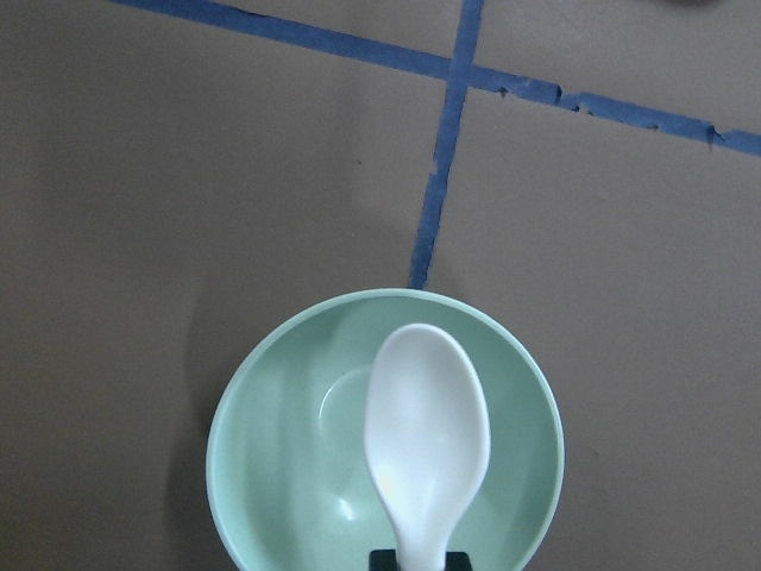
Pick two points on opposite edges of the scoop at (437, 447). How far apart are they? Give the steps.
Actual size ≈ 3.4 cm
Opposite edges: (365, 447), (489, 447)
Apparent size = 489 - 365 = 124 px
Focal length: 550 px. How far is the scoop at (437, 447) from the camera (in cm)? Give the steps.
Distance from the camera = focal length × actual size / apparent size = 550 × 3.4 / 124 = 15.1 cm
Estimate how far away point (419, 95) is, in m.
0.25
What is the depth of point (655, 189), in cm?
26.7
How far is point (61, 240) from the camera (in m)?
0.24
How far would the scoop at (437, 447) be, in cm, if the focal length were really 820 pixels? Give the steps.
Distance from the camera = focal length × actual size / apparent size = 820 × 3.4 / 124 = 22.5 cm
